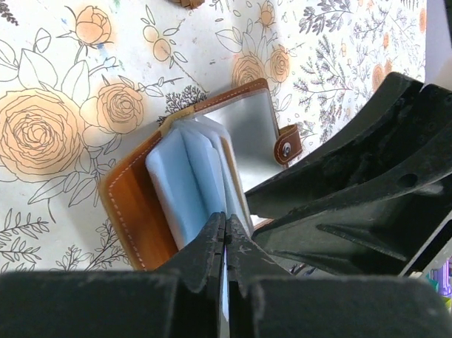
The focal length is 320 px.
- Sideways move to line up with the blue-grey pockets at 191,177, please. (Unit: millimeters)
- Best guess: 16 millimeters to the left.
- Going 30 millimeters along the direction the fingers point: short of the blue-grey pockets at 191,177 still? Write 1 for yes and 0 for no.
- 0
